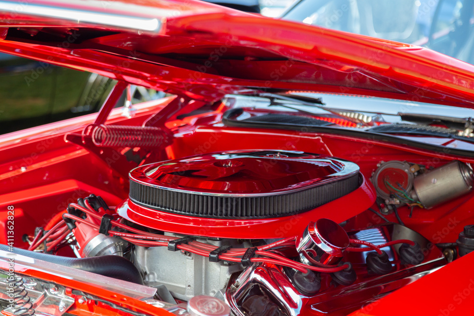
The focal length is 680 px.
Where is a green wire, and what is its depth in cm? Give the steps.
Pixel: (399, 191)
Edges: (385, 181), (414, 201)
Size in pixels = sqrt((414 - 385)**2 + (201 - 181)**2) = 35 px
Real size ~ 7.6 cm
Distance = focal length * real size / size in pixels = 680 * 7.6 / 35 = 147.7 cm
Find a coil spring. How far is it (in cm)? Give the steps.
Pixel: (126, 135)
Edges: (83, 133), (168, 138)
Size in pixels = sqrt((168 - 83)**2 + (138 - 133)**2) = 85 px
Real size ~ 20.3 cm
Distance = focal length * real size / size in pixels = 680 * 20.3 / 85 = 162.4 cm
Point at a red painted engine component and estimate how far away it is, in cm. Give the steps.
Pixel: (245, 194)
Edges: (116, 209), (372, 190)
Size in pixels = sqrt((372 - 116)**2 + (209 - 190)**2) = 257 px
Real size ~ 48.2 cm
Distance = focal length * real size / size in pixels = 680 * 48.2 / 257 = 127.5 cm
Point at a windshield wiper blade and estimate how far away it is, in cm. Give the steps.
Pixel: (320, 105)
Edges: (255, 95), (382, 121)
Size in pixels = sqrt((382 - 255)**2 + (121 - 95)**2) = 130 px
Real size ~ 31.7 cm
Distance = focal length * real size / size in pixels = 680 * 31.7 / 130 = 165.8 cm
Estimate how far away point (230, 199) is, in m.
1.23
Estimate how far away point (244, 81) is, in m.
1.55
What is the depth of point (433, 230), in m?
1.46
